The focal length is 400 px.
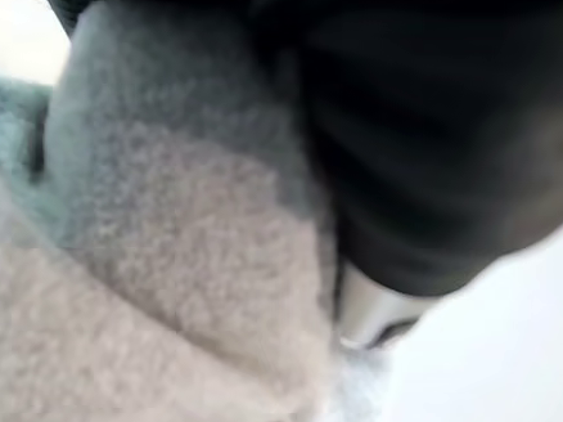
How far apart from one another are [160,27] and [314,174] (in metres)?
0.037

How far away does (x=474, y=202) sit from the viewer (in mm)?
64

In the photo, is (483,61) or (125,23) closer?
(483,61)

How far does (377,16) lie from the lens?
56 mm

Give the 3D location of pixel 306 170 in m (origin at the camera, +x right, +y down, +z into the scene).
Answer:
(0.005, -0.008, 0.079)

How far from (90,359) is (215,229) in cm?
3.6

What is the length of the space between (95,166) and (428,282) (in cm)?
6.7

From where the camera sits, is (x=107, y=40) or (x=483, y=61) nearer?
(x=483, y=61)

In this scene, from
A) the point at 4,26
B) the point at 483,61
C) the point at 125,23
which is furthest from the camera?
the point at 4,26

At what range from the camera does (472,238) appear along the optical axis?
0.069 metres

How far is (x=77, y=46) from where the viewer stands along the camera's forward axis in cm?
7.4

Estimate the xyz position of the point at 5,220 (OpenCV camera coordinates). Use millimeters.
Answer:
(-53, 2, 75)

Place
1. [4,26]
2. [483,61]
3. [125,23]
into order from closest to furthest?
1. [483,61]
2. [125,23]
3. [4,26]

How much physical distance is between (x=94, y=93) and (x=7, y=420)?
0.063m

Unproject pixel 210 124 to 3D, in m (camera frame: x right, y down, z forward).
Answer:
(-0.013, -0.016, 0.075)

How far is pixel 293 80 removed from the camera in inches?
2.94

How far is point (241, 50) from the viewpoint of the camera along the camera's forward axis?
7.3 cm

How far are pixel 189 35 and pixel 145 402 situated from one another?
7.1cm

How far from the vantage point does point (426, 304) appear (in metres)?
0.079

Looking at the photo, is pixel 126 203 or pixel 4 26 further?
pixel 4 26

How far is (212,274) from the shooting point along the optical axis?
79mm

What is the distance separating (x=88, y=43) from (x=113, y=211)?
0.030 metres

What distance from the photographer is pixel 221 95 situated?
2.95 inches
